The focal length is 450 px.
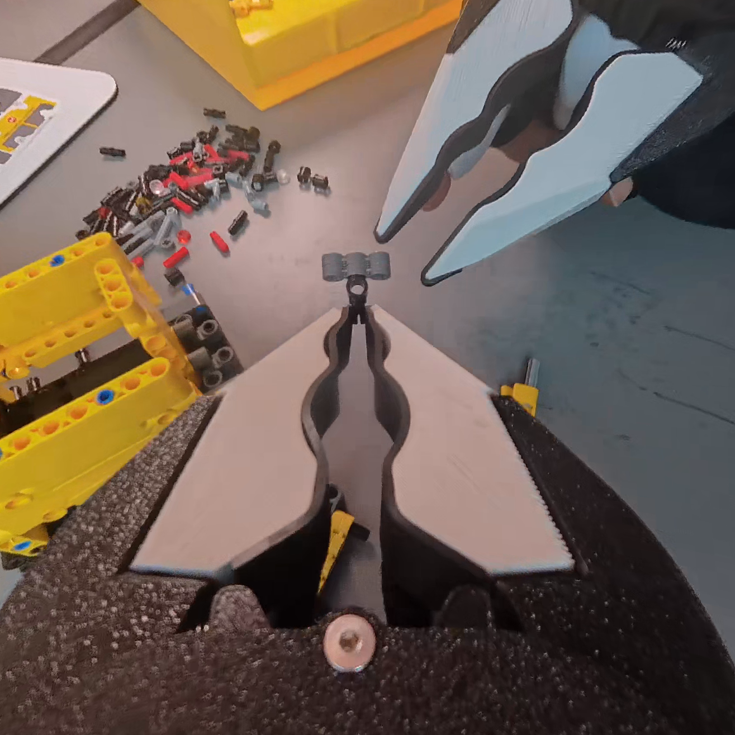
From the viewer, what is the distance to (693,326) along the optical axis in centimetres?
21.2

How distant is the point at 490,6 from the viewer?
14.9 cm

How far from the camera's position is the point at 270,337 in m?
0.223

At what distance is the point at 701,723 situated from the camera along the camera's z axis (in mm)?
51

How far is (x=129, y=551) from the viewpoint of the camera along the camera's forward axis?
0.066 metres

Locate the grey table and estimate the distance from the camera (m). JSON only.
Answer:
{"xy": [696, 373], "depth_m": 0.200}

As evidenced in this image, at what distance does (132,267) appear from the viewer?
0.571ft

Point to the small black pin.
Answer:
[355,294]

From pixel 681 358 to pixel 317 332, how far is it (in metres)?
0.176

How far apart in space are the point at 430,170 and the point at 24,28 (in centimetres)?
48.4

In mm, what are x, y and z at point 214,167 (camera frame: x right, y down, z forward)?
(-96, -125, 277)

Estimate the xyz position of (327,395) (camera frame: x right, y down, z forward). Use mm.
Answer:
(-9, 6, 103)

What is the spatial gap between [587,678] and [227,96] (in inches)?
15.17

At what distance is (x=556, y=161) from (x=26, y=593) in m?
0.166

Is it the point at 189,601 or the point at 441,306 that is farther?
the point at 441,306

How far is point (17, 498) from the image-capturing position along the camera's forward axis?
0.443 ft

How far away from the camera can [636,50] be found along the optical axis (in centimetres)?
15.5
